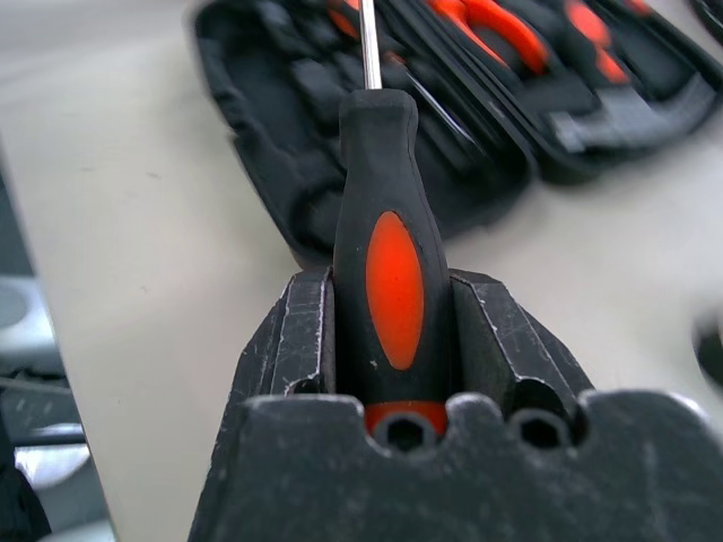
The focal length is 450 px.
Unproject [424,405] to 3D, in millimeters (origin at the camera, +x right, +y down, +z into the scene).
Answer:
(11, 23, 74)

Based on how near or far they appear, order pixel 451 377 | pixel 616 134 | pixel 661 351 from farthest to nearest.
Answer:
1. pixel 616 134
2. pixel 661 351
3. pixel 451 377

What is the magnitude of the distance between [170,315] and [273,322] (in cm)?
17.5

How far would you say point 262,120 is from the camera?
10.79 inches

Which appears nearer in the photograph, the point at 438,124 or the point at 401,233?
the point at 401,233

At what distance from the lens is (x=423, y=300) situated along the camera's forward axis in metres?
0.082

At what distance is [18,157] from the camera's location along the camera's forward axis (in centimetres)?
27.7

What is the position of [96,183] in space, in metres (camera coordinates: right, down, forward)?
(-0.158, -0.051, 0.267)

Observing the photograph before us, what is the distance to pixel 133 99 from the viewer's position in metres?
0.304

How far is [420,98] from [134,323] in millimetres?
206

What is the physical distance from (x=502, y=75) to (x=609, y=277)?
13.6cm

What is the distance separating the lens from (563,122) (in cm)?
25.7

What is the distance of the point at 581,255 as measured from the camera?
0.798 feet

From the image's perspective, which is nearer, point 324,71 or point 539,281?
point 539,281

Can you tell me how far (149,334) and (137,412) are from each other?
0.038 m

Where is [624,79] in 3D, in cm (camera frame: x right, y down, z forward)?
(16.1, -11.5, 27.0)

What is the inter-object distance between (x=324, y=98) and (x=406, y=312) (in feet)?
0.715

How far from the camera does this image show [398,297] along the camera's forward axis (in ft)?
0.269

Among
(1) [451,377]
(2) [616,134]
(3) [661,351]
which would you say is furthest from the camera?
(2) [616,134]

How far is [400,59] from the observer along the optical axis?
0.287 metres

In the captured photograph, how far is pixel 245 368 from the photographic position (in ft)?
0.205

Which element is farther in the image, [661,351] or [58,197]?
[58,197]

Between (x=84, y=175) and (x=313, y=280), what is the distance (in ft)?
0.827
